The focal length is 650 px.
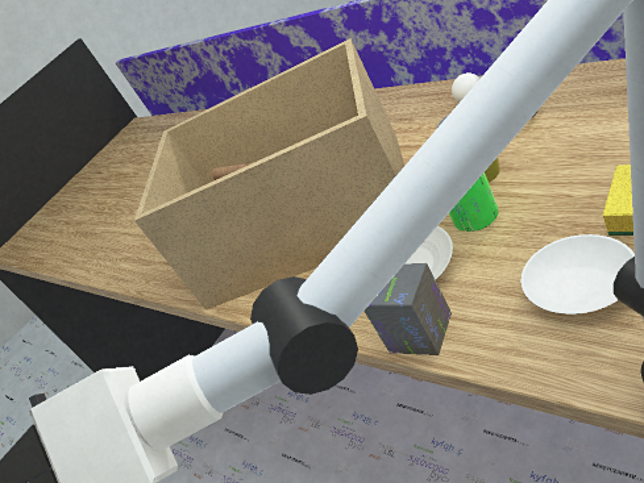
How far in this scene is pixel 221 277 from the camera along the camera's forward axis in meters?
1.089

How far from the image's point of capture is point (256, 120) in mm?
1230

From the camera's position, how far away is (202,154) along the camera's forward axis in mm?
1270

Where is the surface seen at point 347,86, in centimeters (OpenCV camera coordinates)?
(4.4, -28.6, 119.7)

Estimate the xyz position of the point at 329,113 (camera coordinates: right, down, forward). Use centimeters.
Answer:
(1.3, -24.2, 123.0)

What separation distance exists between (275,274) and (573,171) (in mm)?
482

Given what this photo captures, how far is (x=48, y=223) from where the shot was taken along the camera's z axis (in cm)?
178.5

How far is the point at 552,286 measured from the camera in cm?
84.1

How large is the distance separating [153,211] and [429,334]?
468 mm

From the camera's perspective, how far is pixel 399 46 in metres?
1.443

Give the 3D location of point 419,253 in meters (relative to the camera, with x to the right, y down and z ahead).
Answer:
(0.144, 0.018, 0.994)

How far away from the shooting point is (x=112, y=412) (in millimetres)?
398

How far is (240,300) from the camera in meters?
1.111

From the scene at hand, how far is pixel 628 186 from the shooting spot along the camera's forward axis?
863mm

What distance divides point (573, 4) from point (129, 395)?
367mm
